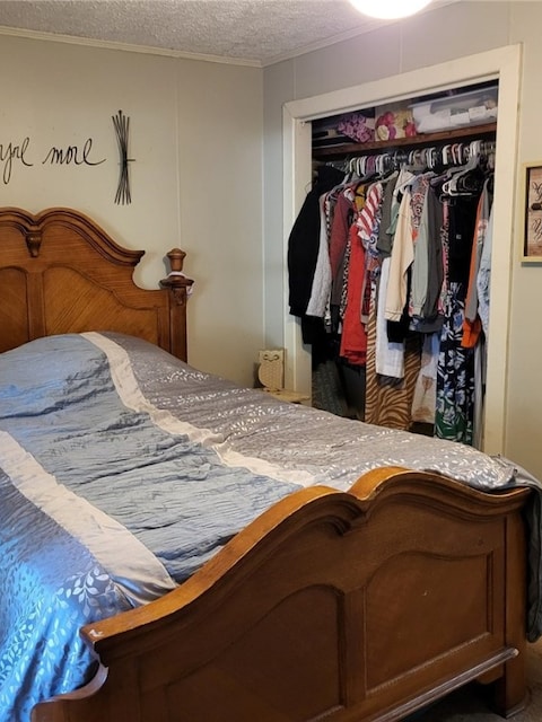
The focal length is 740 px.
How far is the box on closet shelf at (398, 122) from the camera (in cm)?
350.6
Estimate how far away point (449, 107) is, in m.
3.197
